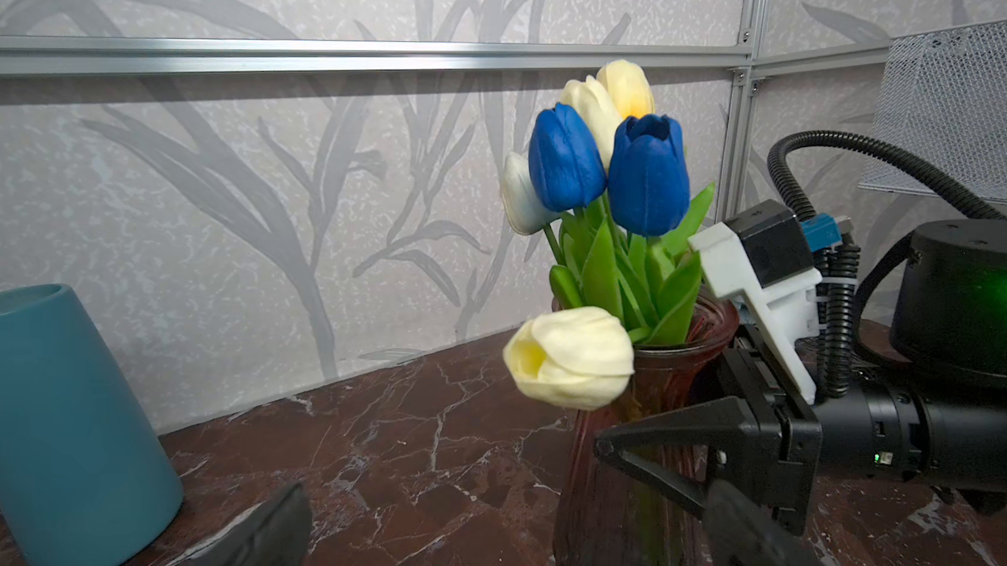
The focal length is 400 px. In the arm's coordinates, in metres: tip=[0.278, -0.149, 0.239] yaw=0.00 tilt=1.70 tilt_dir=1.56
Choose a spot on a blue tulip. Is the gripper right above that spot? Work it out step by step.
Blue tulip: at (648, 184)
Spot straight below the gripper: below the picture
Gap right in the picture ~ 0.059 m
Gap up in the picture ~ 0.085 m
Picture right, in the arm's axes = (cos(yaw), sin(yaw)) = (cos(0.00), sin(0.00)) = (1.000, 0.000)
Picture up, in the arm's axes = (-sin(yaw), cos(yaw)) = (0.000, 1.000)
Move = gap right * picture right + gap up * picture up = 0.059 * (1.000, 0.000) + 0.085 * (0.000, 1.000) = (0.059, 0.085) m
Goal = tip + move = (0.278, -0.149) + (0.059, 0.085) = (0.337, -0.064) m
Distance to move = sqrt(0.059**2 + 0.085**2) = 0.103 m
Lined up (within 0.02 m)? 0.103 >= 0.02, so no
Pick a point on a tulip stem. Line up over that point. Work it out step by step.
Tulip stem: at (561, 263)
Spot straight below the gripper: below the picture
Gap right in the picture ~ 0.031 m
Gap up in the picture ~ 0.128 m
Picture right, in the arm's axes = (cos(yaw), sin(yaw)) = (cos(0.00), sin(0.00)) = (1.000, 0.000)
Picture up, in the arm's axes = (-sin(yaw), cos(yaw)) = (0.000, 1.000)
Move = gap right * picture right + gap up * picture up = 0.031 * (1.000, 0.000) + 0.128 * (0.000, 1.000) = (0.031, 0.128) m
Goal = tip + move = (0.278, -0.149) + (0.031, 0.128) = (0.309, -0.021) m
Distance to move = sqrt(0.031**2 + 0.128**2) = 0.132 m
Lined up already (within 0.02 m)? 0.132 >= 0.02, so no
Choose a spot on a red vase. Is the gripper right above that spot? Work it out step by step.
Red vase: at (628, 562)
Spot straight below the gripper: below the picture
Gap right in the picture ~ 0.067 m
Gap up in the picture ~ 0.101 m
Picture right, in the arm's axes = (cos(yaw), sin(yaw)) = (cos(0.00), sin(0.00)) = (1.000, 0.000)
Picture up, in the arm's axes = (-sin(yaw), cos(yaw)) = (0.000, 1.000)
Move = gap right * picture right + gap up * picture up = 0.067 * (1.000, 0.000) + 0.101 * (0.000, 1.000) = (0.067, 0.101) m
Goal = tip + move = (0.278, -0.149) + (0.067, 0.101) = (0.345, -0.048) m
Distance to move = sqrt(0.067**2 + 0.101**2) = 0.121 m
Lined up (within 0.02 m)? 0.121 >= 0.02, so no
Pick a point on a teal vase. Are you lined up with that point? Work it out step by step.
Teal vase: at (75, 466)
Spot straight below the gripper: below the picture
Gap right in the picture ~ -0.332 m
Gap up in the picture ~ 0.167 m
Picture right, in the arm's axes = (cos(yaw), sin(yaw)) = (cos(0.00), sin(0.00)) = (1.000, 0.000)
Picture up, in the arm's axes = (-sin(yaw), cos(yaw)) = (0.000, 1.000)
Move = gap right * picture right + gap up * picture up = -0.332 * (1.000, 0.000) + 0.167 * (0.000, 1.000) = (-0.332, 0.167) m
Goal = tip + move = (0.278, -0.149) + (-0.332, 0.167) = (-0.054, 0.018) m
Distance to move = sqrt((-0.332)**2 + 0.167**2) = 0.372 m
Lined up (within 0.02 m)? 0.372 >= 0.02, so no
